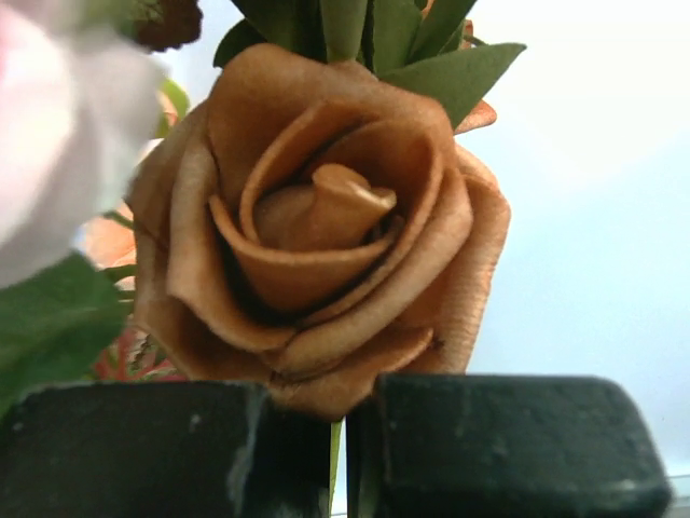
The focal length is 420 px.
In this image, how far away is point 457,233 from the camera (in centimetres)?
7.4

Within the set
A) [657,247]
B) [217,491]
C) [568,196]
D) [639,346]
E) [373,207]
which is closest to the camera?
[217,491]

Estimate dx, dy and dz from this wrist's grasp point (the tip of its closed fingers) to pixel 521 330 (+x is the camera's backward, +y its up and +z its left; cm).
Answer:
(-18.3, -3.6, -14.1)

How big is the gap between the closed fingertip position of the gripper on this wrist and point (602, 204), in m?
0.22

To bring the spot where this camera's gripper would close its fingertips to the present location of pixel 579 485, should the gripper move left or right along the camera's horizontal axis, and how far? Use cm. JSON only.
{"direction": "right", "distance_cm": 2.0}

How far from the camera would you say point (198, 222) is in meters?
0.07

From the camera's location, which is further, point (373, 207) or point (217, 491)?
point (373, 207)

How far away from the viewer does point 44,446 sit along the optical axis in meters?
0.03

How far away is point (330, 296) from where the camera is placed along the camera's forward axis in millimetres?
75

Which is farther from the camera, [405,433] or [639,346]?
[639,346]

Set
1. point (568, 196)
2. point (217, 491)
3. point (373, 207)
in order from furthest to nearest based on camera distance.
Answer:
point (568, 196) > point (373, 207) > point (217, 491)

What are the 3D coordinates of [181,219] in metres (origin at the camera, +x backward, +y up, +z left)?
(-0.071, 0.007, 0.028)

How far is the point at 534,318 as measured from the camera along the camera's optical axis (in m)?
0.33

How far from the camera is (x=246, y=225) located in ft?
0.24

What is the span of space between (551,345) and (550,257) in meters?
0.10

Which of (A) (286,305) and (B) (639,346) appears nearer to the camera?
(A) (286,305)

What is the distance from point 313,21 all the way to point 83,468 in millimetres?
84

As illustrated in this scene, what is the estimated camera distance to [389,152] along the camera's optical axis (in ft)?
0.24

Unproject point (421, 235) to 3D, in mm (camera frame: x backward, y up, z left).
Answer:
(-73, 4, -13)

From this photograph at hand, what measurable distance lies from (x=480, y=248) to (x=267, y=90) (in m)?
0.05

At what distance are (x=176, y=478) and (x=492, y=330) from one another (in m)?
0.33

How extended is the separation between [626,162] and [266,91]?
266 millimetres

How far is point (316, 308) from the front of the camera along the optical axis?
0.08 m

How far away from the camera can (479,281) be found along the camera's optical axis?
0.08 m

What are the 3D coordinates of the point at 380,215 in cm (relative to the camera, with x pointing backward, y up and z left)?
(-7.0, 0.8, -0.6)

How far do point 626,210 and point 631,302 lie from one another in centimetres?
9.2

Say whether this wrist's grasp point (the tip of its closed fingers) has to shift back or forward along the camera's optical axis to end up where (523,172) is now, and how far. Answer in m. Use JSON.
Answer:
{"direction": "forward", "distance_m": 0.104}
